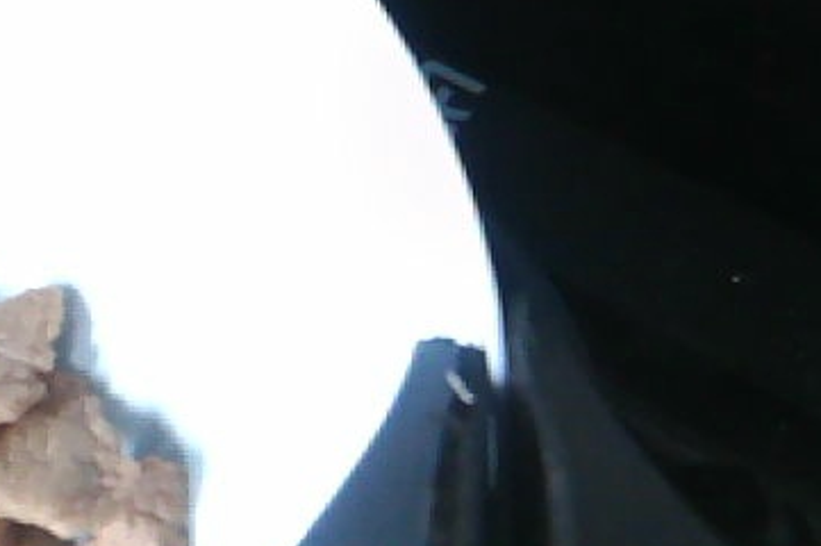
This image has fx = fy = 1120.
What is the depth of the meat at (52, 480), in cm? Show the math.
Real size ≈ 1.7 cm
Endpoints: (16, 424), (87, 532)
Apparent size = √((87 - 16)² + (532 - 424)²) = 129 px
Distance from the camera = focal length × real size / apparent size = 1120 × 1.7 / 129 = 14.8 cm
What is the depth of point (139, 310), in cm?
14.8
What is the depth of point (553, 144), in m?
0.206
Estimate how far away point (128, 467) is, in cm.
14.4
